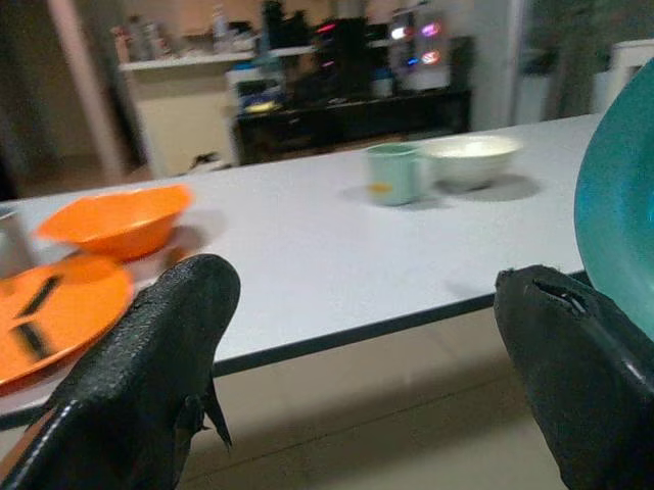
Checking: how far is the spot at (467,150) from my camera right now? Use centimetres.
Around 71.5 cm.
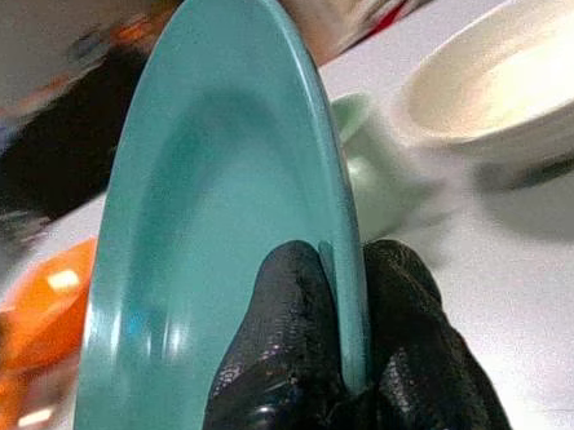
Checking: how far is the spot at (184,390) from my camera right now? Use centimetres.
Around 19.3 cm.
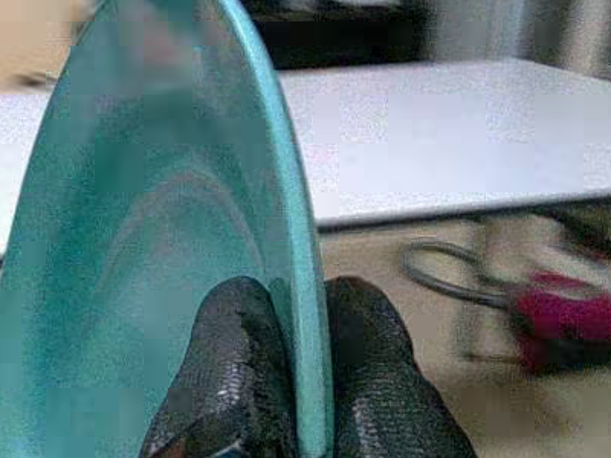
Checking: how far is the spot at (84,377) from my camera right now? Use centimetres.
Around 19.2 cm.
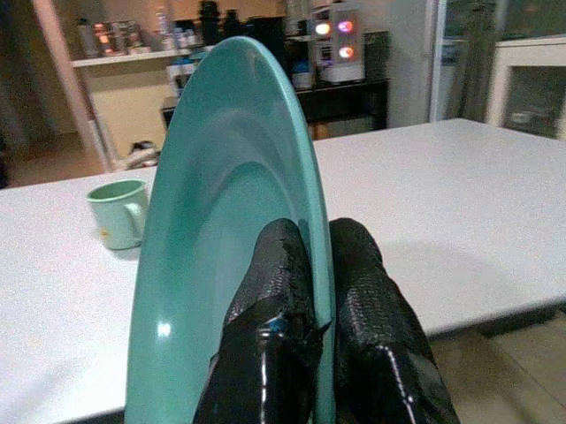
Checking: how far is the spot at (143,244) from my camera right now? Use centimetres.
Around 22.4 cm.
